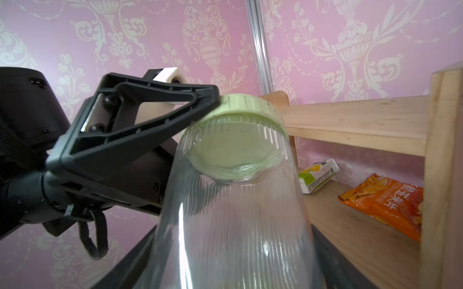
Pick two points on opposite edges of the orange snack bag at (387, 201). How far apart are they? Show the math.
Real span ≈ 8.6 cm
Edge pixels: (378, 220), (398, 181)
Span in the image = √((398 − 378)² + (220 − 181)²) = 44 px
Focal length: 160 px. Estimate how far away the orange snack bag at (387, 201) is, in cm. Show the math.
Depth = focal length × real span / span in the image = 160 × 8.6 / 44 = 31.3 cm
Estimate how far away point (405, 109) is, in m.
0.220
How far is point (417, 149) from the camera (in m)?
0.135
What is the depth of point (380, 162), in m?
0.417
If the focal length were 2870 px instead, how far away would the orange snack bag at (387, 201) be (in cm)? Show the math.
Depth = focal length × real span / span in the image = 2870 × 8.6 / 44 = 561.0 cm
